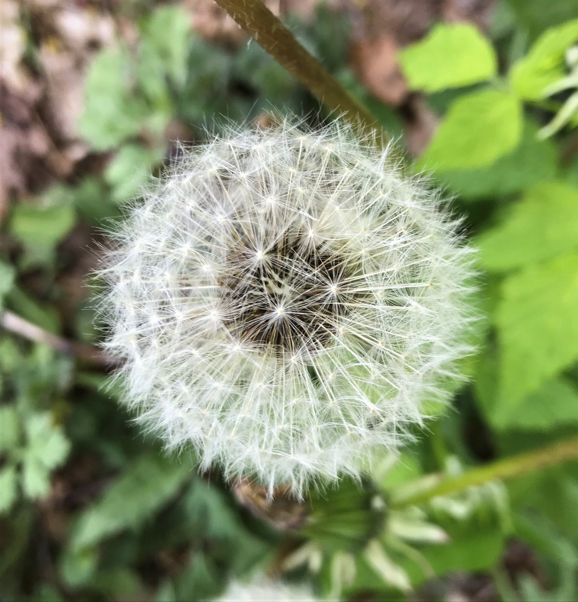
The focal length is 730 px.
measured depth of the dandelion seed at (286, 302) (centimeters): 10
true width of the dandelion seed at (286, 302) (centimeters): 5
